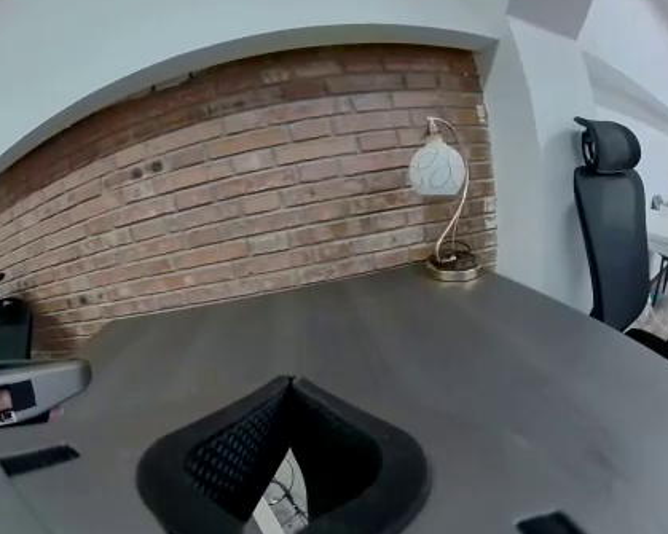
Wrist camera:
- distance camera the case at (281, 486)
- 7.1 inches
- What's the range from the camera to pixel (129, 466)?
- 7.2 inches
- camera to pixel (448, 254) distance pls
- 26.1 inches
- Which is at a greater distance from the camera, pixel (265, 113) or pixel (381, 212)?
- Pixel (381, 212)
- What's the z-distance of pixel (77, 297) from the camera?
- 22.5 inches
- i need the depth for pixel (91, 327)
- 24.0 inches
